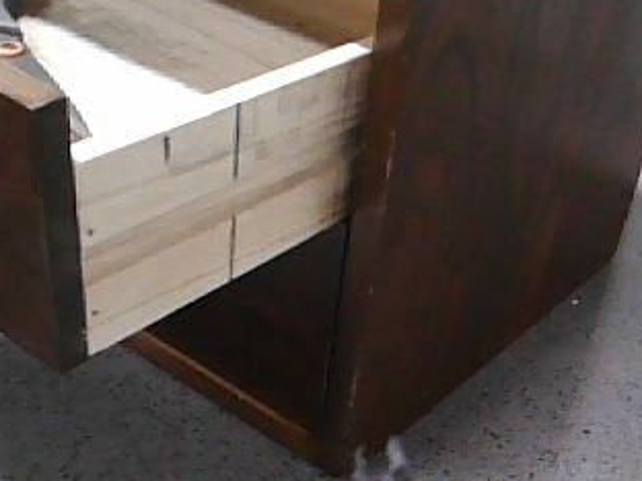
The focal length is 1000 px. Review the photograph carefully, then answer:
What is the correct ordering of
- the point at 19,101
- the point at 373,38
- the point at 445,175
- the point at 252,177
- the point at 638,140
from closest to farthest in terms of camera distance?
1. the point at 19,101
2. the point at 252,177
3. the point at 373,38
4. the point at 445,175
5. the point at 638,140

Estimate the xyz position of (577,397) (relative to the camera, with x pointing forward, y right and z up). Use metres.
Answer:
(0.466, 0.121, -0.074)

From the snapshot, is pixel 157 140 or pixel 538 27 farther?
pixel 538 27

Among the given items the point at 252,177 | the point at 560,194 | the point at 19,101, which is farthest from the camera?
the point at 560,194

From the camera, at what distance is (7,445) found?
411 mm

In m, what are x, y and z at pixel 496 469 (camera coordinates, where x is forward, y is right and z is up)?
(0.420, 0.075, -0.097)

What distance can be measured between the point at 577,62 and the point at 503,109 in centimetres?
5.7

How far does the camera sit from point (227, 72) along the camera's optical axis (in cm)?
41.4

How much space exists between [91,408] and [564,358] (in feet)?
0.744

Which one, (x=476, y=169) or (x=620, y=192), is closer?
(x=476, y=169)

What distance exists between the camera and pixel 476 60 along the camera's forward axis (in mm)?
347

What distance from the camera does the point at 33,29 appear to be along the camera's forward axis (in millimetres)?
439

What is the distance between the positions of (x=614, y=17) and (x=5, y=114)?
27.5 centimetres

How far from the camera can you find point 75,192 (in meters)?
0.251

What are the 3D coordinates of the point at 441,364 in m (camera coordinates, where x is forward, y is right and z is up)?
(0.435, 0.053, -0.054)

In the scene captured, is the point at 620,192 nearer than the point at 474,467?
No

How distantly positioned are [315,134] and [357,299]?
7.2 centimetres

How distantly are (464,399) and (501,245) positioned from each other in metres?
0.077

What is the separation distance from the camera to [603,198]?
51.5 centimetres

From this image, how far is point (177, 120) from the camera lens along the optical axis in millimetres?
272

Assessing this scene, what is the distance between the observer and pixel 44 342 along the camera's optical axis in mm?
275

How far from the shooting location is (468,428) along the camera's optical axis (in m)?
0.440

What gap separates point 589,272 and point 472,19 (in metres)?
0.255
